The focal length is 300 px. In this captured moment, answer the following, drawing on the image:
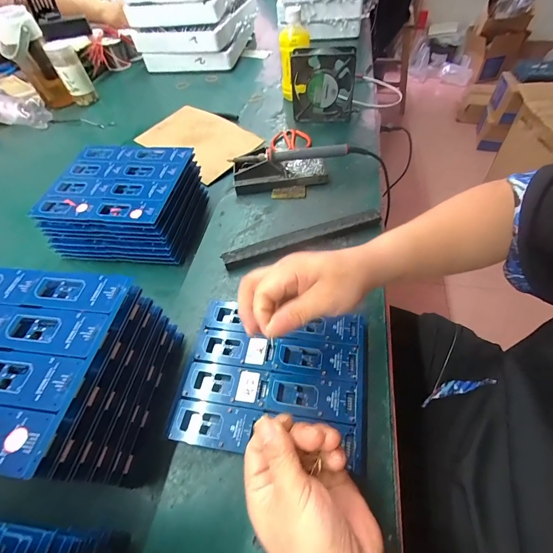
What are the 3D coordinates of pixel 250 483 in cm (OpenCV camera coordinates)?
(-1.9, 15.5, 22.0)

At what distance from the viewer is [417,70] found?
2.31 m

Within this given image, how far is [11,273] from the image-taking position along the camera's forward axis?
30.9 cm

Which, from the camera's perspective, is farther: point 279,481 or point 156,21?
point 156,21

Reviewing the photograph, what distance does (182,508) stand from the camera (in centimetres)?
27.0

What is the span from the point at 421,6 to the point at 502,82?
946 mm

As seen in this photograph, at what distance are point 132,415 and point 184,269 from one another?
209 mm

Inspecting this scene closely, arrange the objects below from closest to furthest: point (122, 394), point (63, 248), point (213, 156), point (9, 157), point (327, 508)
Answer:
point (327, 508)
point (122, 394)
point (63, 248)
point (213, 156)
point (9, 157)

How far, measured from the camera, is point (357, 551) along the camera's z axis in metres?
0.18

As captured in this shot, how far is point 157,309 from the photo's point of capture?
1.103 feet

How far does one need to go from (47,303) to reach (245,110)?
0.60 meters

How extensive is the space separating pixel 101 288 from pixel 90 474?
157 mm

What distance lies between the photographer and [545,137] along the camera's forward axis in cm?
116.6

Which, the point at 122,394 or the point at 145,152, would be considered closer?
the point at 122,394

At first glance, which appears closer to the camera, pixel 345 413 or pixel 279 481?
pixel 279 481

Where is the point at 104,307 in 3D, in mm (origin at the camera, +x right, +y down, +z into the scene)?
(-152, 28, 273)

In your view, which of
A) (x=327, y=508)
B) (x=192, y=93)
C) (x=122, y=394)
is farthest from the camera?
(x=192, y=93)

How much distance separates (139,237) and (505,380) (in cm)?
46.5

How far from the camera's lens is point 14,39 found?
0.70m

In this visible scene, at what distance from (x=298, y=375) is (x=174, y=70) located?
95.7 centimetres

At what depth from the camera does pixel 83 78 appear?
77.0cm

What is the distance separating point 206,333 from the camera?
14.24 inches

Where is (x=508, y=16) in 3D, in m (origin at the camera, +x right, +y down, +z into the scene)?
(1.377, -1.529, 1.799)
